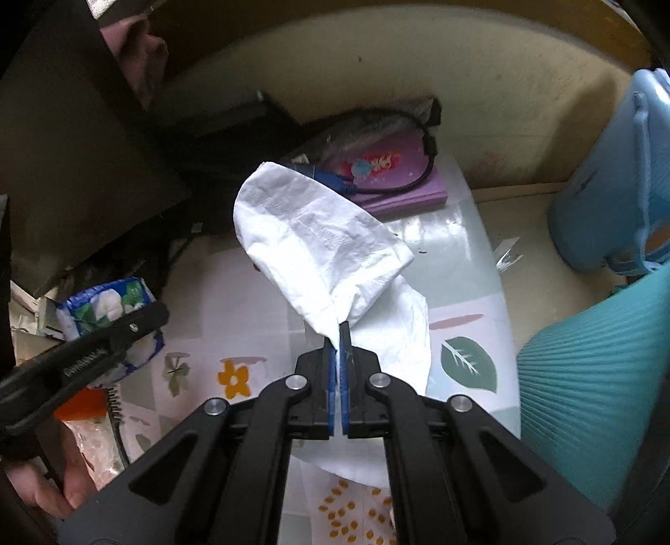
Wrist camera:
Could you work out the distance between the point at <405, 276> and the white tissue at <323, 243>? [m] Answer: 0.113 m.
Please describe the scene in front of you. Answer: My black gripper is holding a crumpled white tissue or cloth above a surface printed with leaves and flowers. Behind it are a purple item and a dark cable, with a blue container and a teal ribbed object to the right. On the left there is a dark panel, a colourful package and part of a person's hand.
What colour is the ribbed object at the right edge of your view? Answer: The ribbed object is teal.
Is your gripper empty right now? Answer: No, my gripper's jaws are pinching something thin and white.
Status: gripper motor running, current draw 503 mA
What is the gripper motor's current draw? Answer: 503 mA
